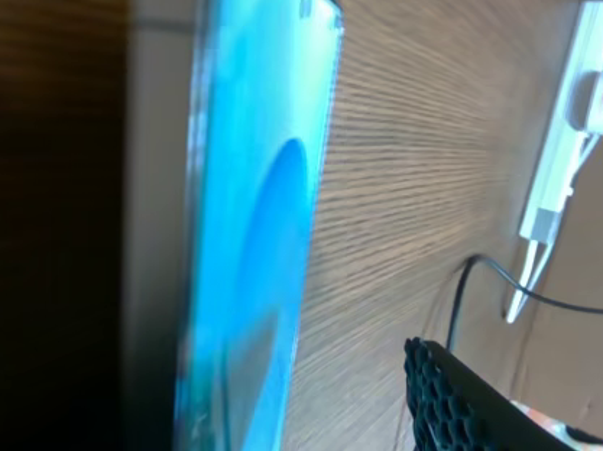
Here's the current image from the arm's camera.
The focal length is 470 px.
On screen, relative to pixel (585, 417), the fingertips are higher.
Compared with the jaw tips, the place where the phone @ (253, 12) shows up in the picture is higher.
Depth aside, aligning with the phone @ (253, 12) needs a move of 0.3 inches to the left and 2.6 inches up.
